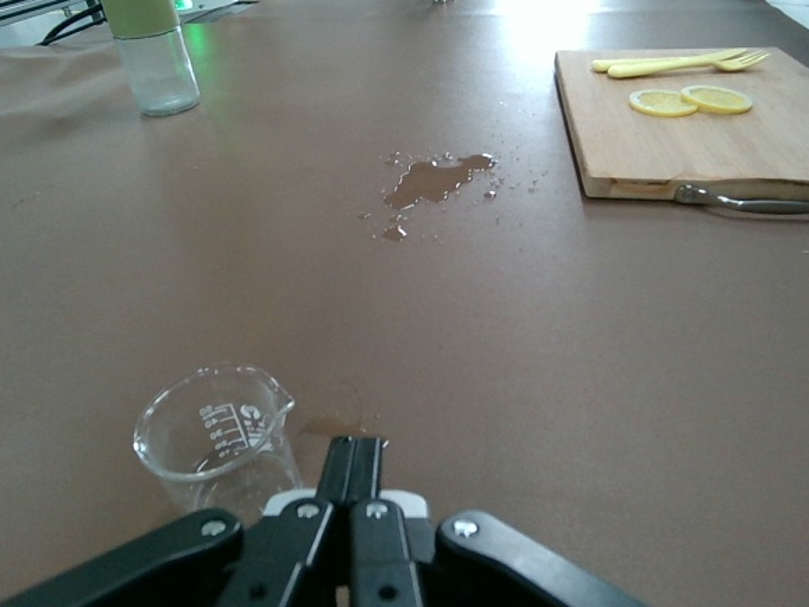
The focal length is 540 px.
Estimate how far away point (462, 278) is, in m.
0.328
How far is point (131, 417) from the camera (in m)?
0.259
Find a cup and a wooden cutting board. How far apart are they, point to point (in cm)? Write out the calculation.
Cup: pixel (209, 436), depth ≈ 24.4 cm
Wooden cutting board: pixel (770, 152), depth ≈ 39.4 cm
Offset across the image ≈ 39.6 cm
Depth offset = 39.4 − 24.4 = 15.0 cm
Straight-line distance = √(offset across the image² + depth offset²) = √(39.6² + 15.0²) = 42.3 cm
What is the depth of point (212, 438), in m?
0.243
